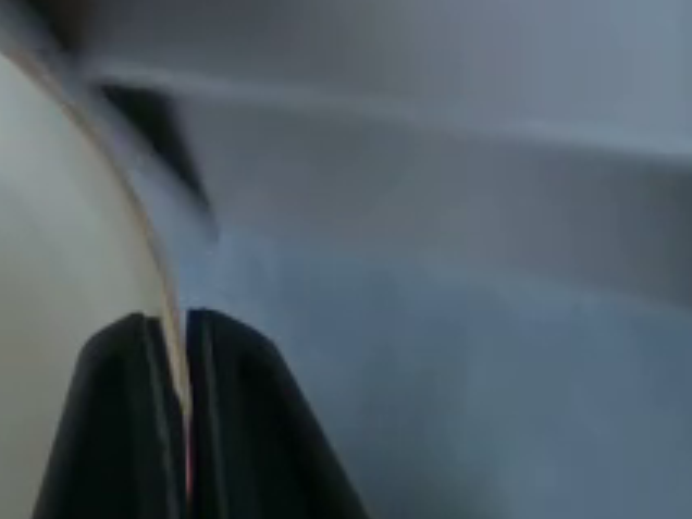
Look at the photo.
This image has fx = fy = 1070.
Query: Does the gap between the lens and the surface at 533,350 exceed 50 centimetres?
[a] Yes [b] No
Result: a
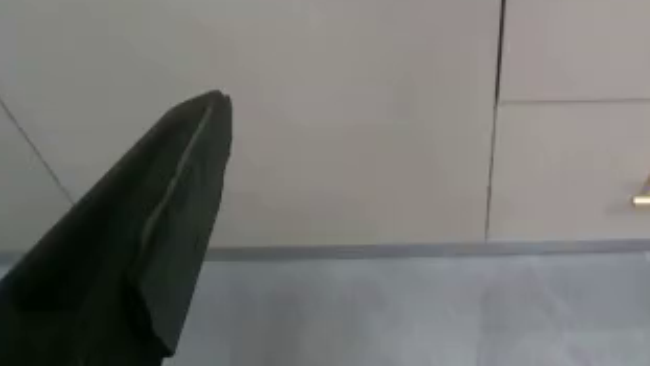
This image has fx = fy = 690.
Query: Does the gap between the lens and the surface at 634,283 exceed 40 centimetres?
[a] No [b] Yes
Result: b
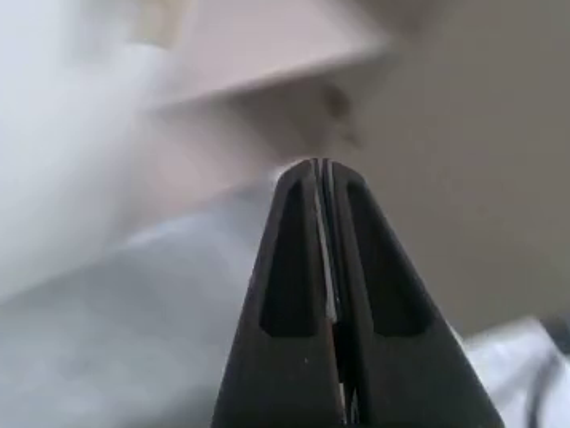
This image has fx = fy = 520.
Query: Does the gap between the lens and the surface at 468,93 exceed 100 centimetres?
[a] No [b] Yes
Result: a
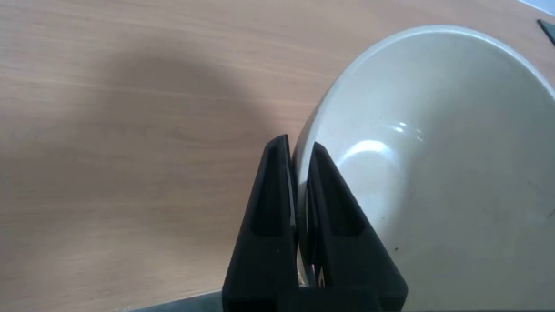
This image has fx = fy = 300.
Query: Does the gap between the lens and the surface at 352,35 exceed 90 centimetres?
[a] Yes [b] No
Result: b
